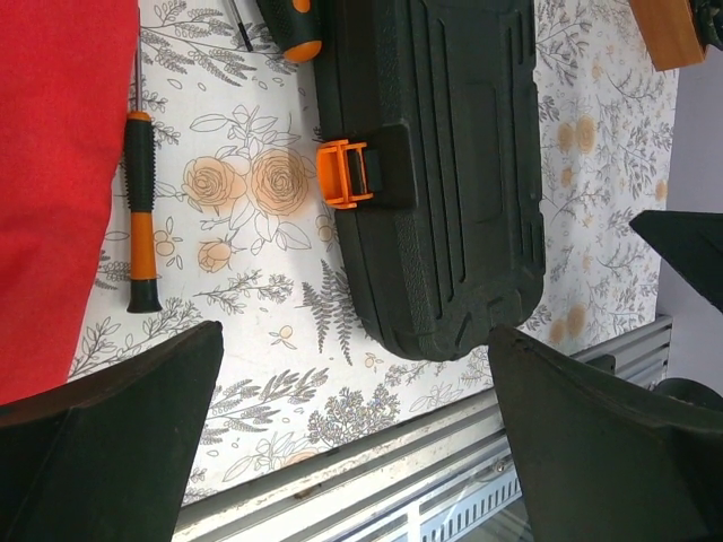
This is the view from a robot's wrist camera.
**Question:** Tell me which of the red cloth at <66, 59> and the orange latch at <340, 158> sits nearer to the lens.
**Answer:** The red cloth.

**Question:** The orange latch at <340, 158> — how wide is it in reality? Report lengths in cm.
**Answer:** 2.6 centimetres.

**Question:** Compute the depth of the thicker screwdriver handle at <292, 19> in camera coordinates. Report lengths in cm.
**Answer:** 22.3 centimetres.

